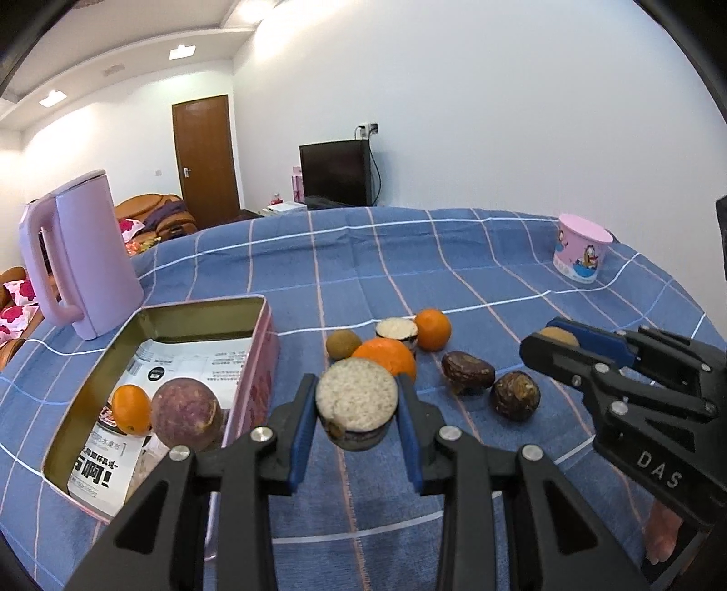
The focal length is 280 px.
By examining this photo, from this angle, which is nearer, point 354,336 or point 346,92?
point 354,336

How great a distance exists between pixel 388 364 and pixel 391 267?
0.212 meters

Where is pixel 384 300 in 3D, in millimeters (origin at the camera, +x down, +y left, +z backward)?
(-11, -31, -299)

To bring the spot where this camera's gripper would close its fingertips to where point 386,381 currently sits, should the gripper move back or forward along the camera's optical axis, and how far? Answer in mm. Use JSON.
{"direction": "back", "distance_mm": 22}

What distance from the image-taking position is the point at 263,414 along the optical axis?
6.62 inches

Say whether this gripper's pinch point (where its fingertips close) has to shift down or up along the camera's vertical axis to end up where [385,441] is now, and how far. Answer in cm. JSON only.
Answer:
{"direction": "down", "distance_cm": 4.7}

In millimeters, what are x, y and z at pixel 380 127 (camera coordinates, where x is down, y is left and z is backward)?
(-1099, -147, -1408)

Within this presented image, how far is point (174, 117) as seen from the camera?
258.3cm

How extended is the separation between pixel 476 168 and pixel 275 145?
2.277m

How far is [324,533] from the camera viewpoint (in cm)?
11.0

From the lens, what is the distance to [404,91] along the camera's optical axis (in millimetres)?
1151

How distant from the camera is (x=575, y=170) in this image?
0.711m

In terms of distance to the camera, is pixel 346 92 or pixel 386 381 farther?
pixel 346 92

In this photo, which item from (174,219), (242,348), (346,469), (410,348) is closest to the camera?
(346,469)

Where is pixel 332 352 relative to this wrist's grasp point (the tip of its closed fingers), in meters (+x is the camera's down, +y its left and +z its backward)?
(-0.002, 0.018, -0.087)

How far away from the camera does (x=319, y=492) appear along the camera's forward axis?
132 mm

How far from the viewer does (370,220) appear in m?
0.387

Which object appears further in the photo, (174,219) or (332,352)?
(174,219)

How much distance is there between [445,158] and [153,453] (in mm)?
1476

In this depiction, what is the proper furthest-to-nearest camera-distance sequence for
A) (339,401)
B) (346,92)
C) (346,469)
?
(346,92) > (346,469) > (339,401)

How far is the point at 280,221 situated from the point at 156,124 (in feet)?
13.749

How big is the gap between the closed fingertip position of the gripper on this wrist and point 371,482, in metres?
0.064

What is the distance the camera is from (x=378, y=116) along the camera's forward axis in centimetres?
137.5

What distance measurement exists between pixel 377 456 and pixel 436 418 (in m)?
0.084

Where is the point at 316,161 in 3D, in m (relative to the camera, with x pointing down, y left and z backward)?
(-1.062, 0.283, -1.765)

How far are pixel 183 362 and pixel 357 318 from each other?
0.176 meters

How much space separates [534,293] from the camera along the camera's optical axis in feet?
0.975
